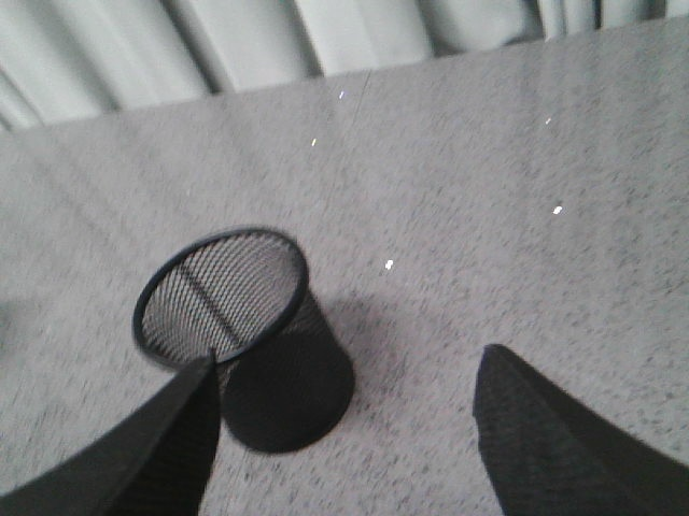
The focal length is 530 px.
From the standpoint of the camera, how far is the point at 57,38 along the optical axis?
68.5cm

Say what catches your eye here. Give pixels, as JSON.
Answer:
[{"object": "bucket", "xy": [242, 333]}]

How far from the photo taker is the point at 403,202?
1.383ft

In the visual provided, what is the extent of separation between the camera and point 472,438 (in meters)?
0.273

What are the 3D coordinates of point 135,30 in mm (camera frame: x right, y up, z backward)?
(-255, 258, -634)

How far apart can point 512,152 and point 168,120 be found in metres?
0.430

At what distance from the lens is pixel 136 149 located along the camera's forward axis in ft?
2.046

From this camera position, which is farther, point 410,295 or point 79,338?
point 79,338

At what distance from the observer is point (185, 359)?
0.276 m

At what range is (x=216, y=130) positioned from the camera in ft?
1.976

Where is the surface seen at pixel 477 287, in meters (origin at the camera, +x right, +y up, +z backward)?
(0.083, -0.026, -0.341)

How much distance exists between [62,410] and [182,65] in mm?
458

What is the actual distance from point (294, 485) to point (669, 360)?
0.673 ft

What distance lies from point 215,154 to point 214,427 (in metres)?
0.491

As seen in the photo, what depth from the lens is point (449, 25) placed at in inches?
23.98

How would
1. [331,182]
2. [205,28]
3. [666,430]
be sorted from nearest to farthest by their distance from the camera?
[666,430]
[331,182]
[205,28]

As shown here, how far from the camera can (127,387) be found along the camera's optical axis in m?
0.362

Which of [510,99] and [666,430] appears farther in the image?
[510,99]
